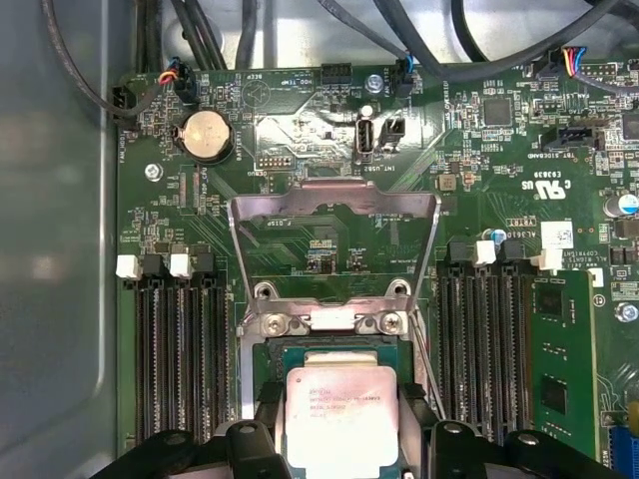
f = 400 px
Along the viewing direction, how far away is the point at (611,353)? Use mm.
About 160 millimetres.
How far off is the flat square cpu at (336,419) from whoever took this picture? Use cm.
About 15.1 centimetres.
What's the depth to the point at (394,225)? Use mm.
About 165 millimetres.
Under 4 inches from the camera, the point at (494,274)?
No.
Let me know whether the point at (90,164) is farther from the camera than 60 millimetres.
Yes.
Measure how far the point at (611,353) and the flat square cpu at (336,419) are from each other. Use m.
About 0.115 metres.
